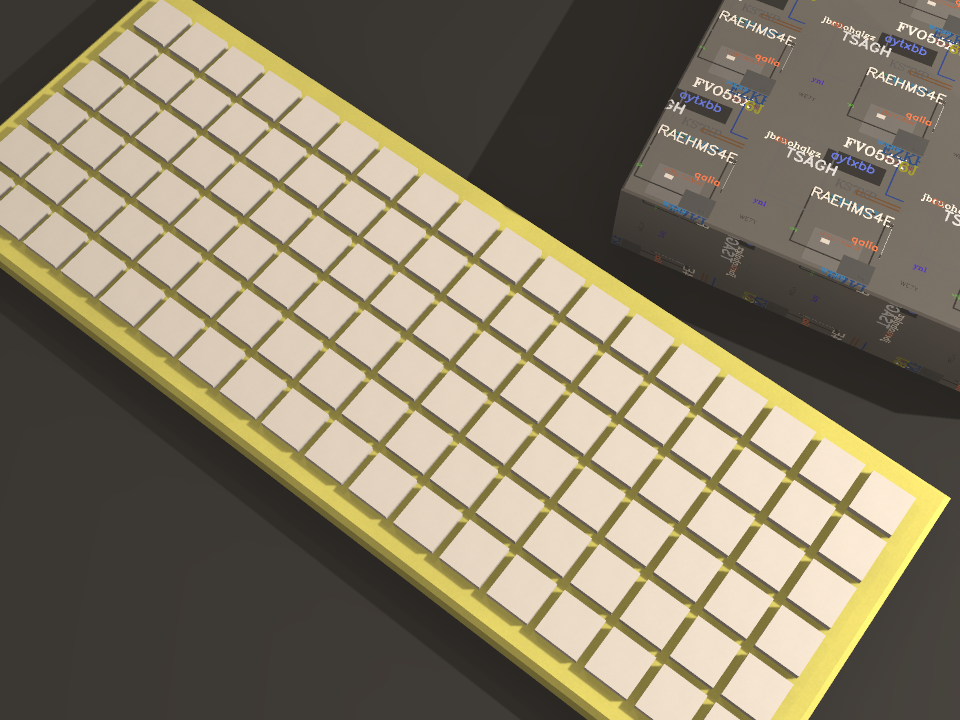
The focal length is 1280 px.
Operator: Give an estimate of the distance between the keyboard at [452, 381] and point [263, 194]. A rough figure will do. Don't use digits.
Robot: ten centimetres
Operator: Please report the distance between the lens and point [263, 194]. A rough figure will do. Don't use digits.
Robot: forty-seven centimetres
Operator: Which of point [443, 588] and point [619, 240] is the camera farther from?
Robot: point [619, 240]
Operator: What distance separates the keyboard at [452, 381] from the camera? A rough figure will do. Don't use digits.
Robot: forty-four centimetres
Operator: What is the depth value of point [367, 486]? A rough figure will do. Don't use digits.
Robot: forty-two centimetres
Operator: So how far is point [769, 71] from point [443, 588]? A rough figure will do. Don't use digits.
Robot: twenty-two centimetres
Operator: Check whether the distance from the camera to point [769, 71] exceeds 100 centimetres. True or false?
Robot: false
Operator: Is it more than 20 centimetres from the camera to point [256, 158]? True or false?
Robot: true
